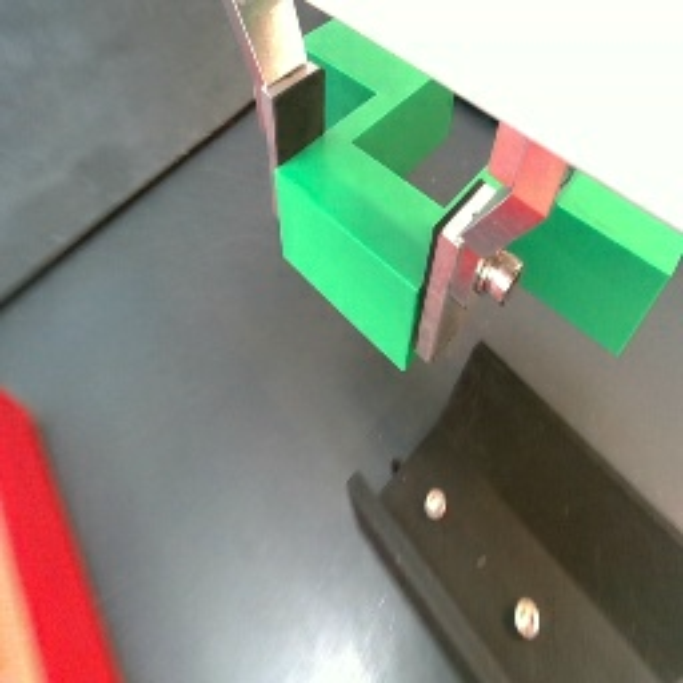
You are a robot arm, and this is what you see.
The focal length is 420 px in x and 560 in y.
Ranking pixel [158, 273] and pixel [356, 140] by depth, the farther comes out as pixel [158, 273].
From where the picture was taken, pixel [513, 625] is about 0.177 metres away.
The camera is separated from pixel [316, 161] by 0.155 metres.
